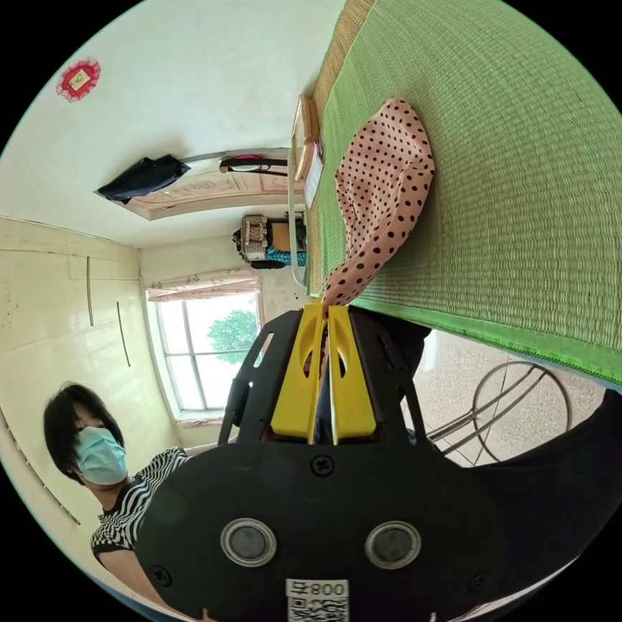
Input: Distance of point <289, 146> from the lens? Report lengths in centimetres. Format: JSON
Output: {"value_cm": 112.3}
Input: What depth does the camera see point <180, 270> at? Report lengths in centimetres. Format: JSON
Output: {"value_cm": 300.5}
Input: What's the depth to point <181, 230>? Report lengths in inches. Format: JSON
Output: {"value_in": 98.3}
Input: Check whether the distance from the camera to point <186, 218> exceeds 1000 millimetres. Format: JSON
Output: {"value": true}
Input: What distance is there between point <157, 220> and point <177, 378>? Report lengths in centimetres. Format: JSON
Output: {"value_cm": 311.1}
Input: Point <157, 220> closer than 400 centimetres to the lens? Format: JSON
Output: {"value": true}
